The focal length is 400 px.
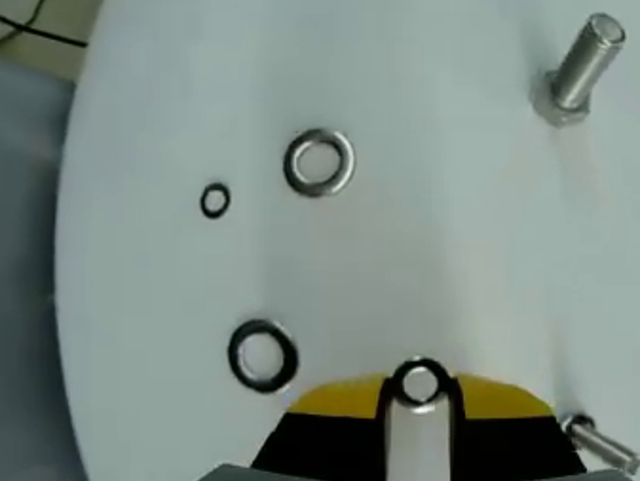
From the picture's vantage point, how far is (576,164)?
0.167 meters

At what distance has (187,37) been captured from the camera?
22.9 centimetres

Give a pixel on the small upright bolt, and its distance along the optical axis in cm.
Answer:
[602,447], 11.5 cm

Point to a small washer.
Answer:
(418, 388)

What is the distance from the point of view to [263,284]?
188 millimetres

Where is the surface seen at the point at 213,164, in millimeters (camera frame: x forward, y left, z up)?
(205, 57, 38)

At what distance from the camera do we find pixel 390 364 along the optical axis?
170mm

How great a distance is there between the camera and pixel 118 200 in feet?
0.703

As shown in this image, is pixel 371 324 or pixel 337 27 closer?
pixel 371 324

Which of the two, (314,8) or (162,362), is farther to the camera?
(314,8)

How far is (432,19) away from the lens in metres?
0.197

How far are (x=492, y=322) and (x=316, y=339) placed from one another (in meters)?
0.079

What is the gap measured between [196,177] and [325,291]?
0.298 ft

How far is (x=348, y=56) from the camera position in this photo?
20.2cm

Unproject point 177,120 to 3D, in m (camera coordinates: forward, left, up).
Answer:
(0.216, 0.084, 0.066)

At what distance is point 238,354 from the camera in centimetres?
18.3

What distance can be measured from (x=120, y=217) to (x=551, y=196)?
229 millimetres

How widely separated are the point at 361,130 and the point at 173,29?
15.5 centimetres

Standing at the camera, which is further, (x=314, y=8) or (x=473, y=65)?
(x=314, y=8)
